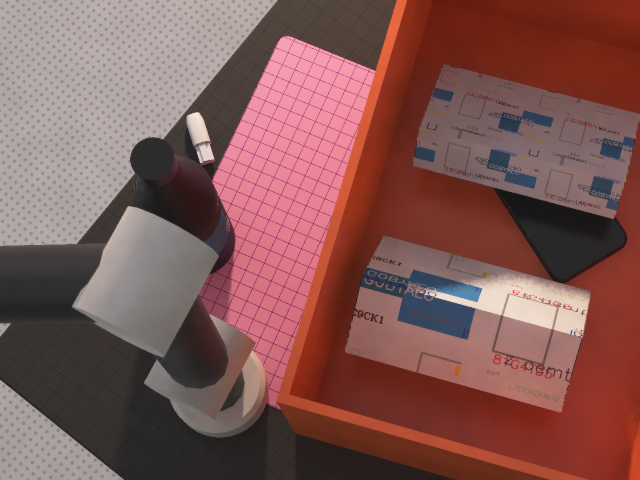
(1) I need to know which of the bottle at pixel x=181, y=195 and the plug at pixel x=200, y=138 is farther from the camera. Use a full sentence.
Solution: Of the two, the bottle at pixel x=181, y=195 and the plug at pixel x=200, y=138, the farther is the plug.
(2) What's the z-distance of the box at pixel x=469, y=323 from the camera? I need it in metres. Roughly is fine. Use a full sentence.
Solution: From where the picture was taken, the box at pixel x=469, y=323 is about 1.2 meters away.
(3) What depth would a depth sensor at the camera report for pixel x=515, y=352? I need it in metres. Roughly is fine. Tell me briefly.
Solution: Looking through the camera, pixel x=515, y=352 is about 1.2 meters away.
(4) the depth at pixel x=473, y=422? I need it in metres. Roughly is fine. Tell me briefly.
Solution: In camera coordinates, pixel x=473, y=422 has a depth of 1.3 meters.
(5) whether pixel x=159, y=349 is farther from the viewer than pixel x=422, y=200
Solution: no
